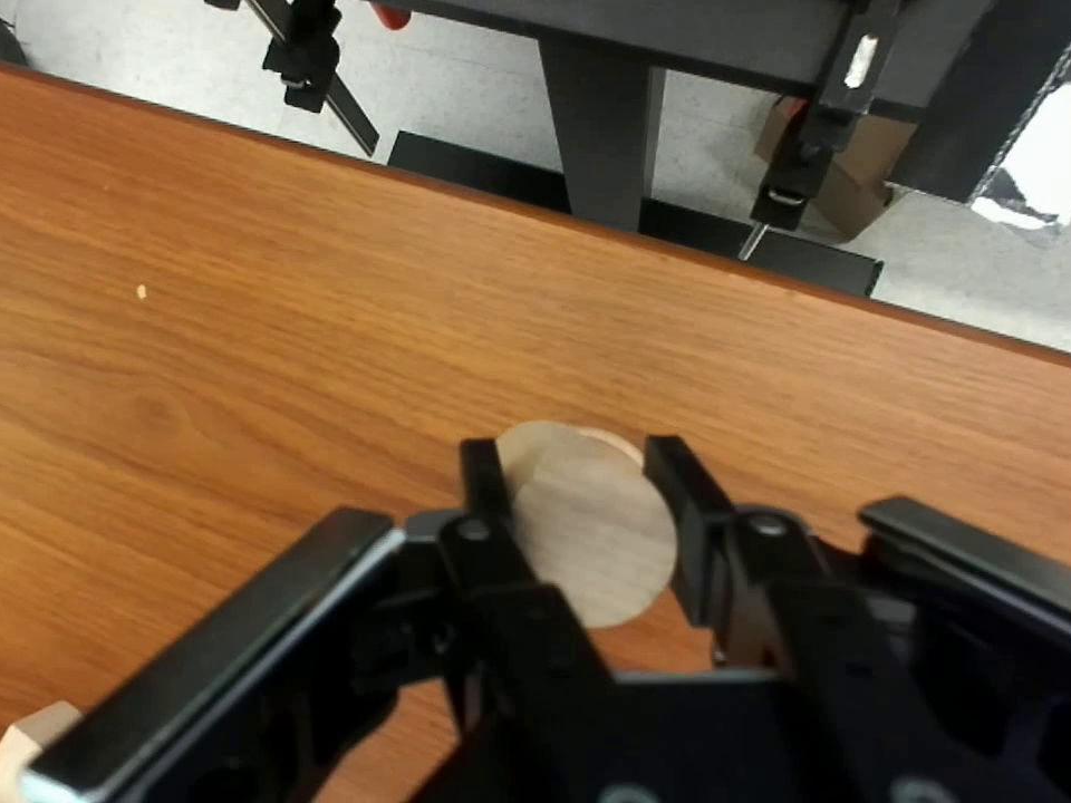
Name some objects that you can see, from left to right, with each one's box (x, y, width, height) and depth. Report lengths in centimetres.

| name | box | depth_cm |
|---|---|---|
| black clamp | [263, 0, 78, 113] | 44.1 |
| black metal frame | [538, 39, 127, 192] | 61.2 |
| black clamp | [751, 0, 149, 231] | 36.5 |
| cardboard box | [755, 98, 160, 142] | 89.1 |

